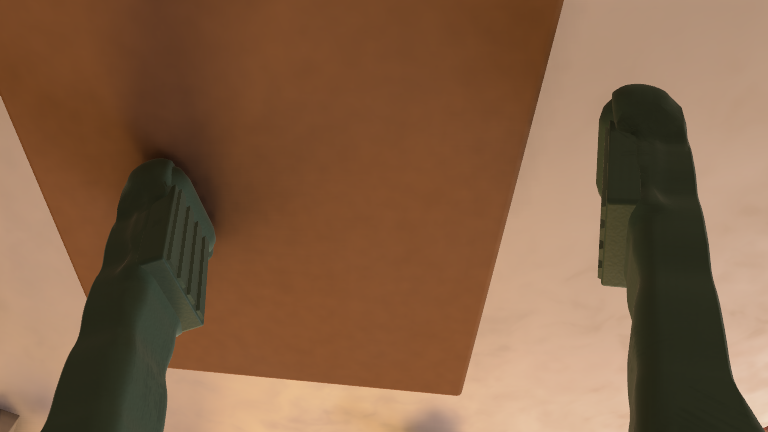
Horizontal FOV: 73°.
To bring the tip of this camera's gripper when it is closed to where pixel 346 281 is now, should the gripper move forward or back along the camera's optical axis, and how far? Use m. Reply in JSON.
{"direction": "forward", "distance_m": 0.023}

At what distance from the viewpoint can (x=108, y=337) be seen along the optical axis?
0.092 metres

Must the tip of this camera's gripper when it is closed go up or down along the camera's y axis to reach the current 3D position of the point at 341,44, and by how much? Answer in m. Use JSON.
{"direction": "up", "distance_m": 0.026}

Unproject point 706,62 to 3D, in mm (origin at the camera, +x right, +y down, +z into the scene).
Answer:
(139, -66, 226)

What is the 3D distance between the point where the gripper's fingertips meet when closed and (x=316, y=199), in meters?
0.021

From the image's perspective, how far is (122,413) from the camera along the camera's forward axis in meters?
0.081

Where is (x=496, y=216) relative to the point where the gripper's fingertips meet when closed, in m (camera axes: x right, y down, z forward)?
(0.029, 0.012, 0.004)

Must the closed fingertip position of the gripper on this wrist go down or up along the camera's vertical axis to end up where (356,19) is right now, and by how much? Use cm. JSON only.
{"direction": "up", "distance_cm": 3.0}

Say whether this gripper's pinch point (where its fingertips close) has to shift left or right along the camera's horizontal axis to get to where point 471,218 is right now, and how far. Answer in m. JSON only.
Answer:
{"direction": "right", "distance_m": 0.022}

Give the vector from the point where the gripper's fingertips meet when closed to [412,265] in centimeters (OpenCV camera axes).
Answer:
(0.7, 2.6, 1.7)

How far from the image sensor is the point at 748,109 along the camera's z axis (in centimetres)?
23.7

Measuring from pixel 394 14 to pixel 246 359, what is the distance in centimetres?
13.1

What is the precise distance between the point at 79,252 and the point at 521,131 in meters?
0.134

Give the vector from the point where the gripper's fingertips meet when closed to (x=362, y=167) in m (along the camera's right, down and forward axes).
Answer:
(-0.007, -0.001, -0.002)

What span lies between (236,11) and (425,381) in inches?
5.34

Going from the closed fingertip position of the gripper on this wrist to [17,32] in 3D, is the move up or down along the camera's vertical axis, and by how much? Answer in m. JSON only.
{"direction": "up", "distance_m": 0.030}

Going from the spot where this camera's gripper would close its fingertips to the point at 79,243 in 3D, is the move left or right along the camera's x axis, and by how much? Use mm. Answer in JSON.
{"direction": "left", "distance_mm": 92}

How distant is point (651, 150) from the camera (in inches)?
4.00

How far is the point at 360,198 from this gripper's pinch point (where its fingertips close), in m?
0.011

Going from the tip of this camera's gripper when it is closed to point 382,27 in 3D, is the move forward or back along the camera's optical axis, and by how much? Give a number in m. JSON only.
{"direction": "back", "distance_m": 0.024}
